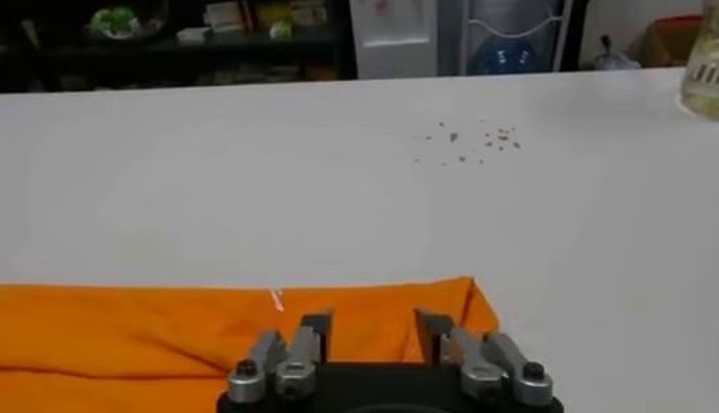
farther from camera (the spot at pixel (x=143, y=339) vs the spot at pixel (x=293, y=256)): the spot at pixel (x=293, y=256)
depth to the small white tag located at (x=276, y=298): 358 millimeters
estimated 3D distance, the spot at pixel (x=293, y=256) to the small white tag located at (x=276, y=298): 49 millimeters
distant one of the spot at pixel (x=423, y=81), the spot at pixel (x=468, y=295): the spot at pixel (x=423, y=81)
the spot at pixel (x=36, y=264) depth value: 427 millimeters
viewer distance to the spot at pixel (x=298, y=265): 385 millimeters
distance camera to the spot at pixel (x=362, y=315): 336 millimeters
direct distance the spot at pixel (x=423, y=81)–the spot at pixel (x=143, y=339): 473 millimeters
